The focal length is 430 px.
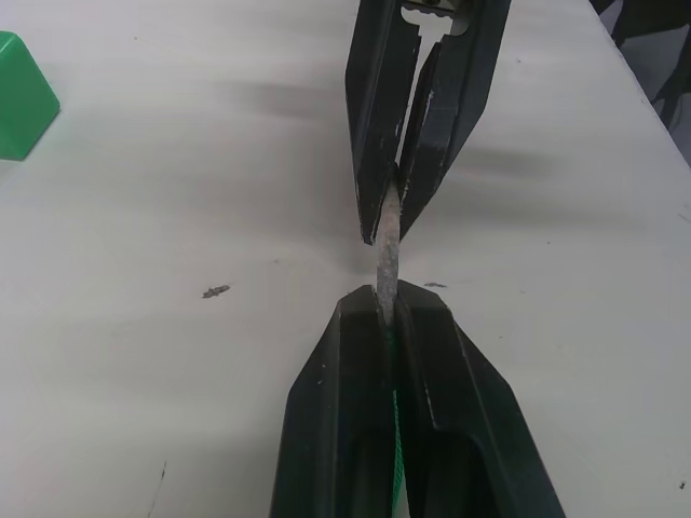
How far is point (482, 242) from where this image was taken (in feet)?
0.419

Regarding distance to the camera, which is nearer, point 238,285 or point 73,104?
point 238,285

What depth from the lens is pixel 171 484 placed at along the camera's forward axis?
92 millimetres

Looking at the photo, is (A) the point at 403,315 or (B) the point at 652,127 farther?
(B) the point at 652,127

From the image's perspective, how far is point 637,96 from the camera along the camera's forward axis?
183mm

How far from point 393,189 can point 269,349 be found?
0.051 meters

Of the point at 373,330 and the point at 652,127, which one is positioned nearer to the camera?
the point at 373,330

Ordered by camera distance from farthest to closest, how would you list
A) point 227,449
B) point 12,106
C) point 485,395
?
point 12,106 → point 227,449 → point 485,395

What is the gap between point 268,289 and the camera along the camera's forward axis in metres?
0.118

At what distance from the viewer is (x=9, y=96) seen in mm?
135

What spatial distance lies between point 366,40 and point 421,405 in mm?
76

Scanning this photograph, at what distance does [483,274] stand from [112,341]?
4.03 inches

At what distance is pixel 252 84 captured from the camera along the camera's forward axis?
0.537ft

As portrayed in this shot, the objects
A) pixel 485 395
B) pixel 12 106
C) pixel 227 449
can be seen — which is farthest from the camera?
pixel 12 106

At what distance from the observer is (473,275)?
0.400ft

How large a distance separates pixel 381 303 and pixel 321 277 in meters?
0.038

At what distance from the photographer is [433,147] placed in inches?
3.83

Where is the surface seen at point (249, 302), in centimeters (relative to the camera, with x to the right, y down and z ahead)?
(-2.6, 1.2, 11.6)

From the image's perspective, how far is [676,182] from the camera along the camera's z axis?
0.153 meters

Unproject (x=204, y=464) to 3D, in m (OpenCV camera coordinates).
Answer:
(-0.032, 0.046, 0.094)

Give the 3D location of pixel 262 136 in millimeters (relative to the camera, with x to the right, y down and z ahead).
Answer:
(-29, -43, 149)

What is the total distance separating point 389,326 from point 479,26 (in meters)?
0.070

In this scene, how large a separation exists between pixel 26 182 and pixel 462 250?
146 mm
